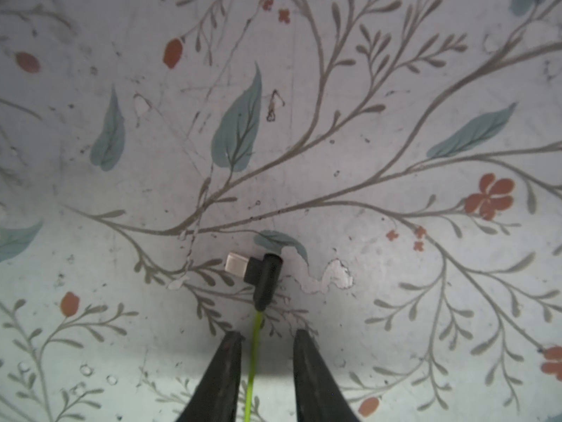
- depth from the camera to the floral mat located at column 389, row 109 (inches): 3.2
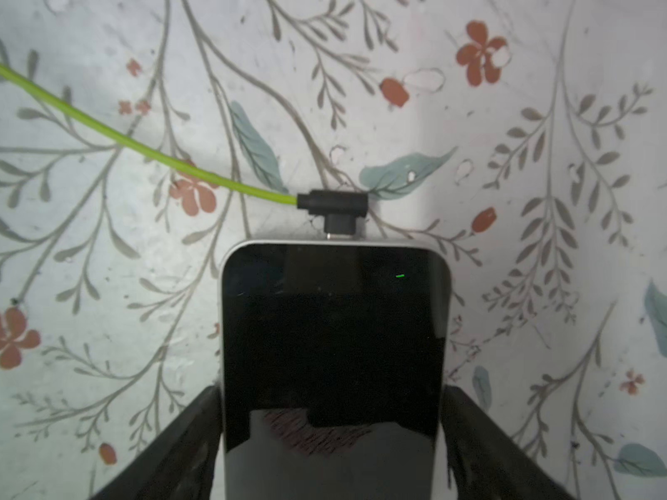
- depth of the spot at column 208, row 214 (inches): 3.5
